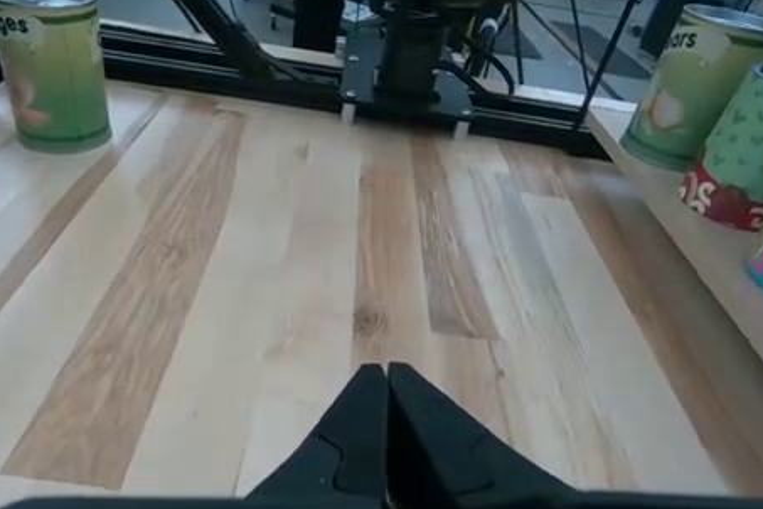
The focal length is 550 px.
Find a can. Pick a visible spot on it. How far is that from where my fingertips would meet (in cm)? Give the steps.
Where the fingertips would meet: at (379, 390), depth ≈ 10.9 cm
Can: at (44, 22), depth ≈ 34.3 cm
Ahead = object depth − fingertip depth = 34.3 − 10.9 = 23.4 cm
Right of the fingertips ≈ -18.8 cm
Down from the fingertips ≈ -19.2 cm
Distance = √(ahead² + right² + down²) = √(23.4² + (-18.8)² + (-19.2)²) = 35.6 cm
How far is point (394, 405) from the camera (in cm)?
8.5
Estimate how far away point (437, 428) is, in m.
0.08
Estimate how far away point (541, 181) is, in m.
0.47
